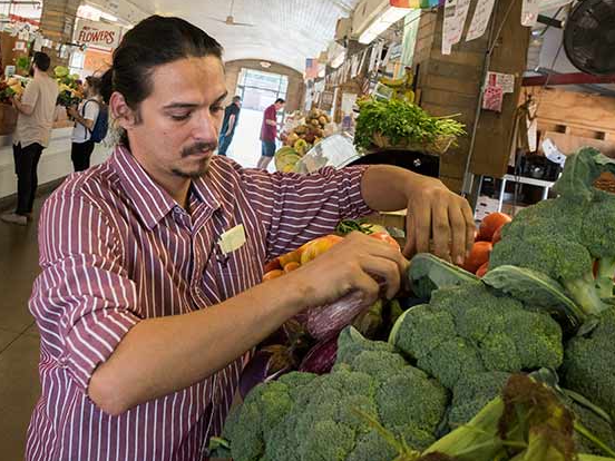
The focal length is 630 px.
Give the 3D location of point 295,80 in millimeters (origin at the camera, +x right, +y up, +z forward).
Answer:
(-585, 7392, 30972)

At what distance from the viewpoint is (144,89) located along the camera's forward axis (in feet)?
4.28

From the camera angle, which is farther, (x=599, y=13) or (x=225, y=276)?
(x=599, y=13)

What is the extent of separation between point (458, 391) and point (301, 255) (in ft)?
3.88

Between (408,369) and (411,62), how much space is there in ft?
18.0

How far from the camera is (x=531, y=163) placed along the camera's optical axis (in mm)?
8472

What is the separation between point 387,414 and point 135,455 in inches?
25.7

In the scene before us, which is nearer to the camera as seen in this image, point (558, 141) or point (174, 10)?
point (558, 141)

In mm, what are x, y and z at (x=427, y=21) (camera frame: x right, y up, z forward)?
(1027, 1799, 5465)

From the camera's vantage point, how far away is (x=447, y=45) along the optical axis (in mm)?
4210

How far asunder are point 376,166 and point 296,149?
4643 mm

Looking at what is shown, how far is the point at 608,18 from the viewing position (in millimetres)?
4180

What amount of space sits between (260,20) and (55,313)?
18782 millimetres

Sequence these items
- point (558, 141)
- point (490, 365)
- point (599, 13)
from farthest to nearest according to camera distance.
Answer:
1. point (558, 141)
2. point (599, 13)
3. point (490, 365)

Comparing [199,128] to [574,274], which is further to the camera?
[199,128]

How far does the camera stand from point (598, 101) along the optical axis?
371 inches

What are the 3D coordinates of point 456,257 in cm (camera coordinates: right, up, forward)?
(31, -6, 136)

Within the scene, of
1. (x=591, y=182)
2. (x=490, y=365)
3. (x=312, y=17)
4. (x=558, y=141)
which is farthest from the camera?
(x=312, y=17)

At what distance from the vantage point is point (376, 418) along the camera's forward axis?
77 cm

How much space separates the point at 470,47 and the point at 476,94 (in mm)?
377

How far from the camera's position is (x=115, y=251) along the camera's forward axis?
3.68ft

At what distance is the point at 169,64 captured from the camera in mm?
1284

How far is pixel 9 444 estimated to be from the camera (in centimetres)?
275
